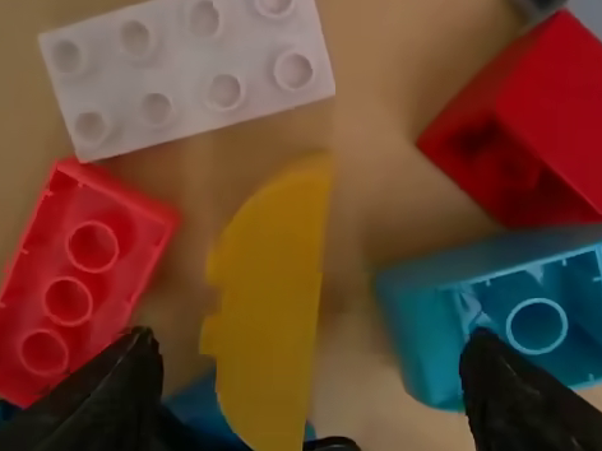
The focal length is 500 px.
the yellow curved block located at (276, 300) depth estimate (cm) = 10.2
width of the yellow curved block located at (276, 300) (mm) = 21
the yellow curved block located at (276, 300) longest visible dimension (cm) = 5.8
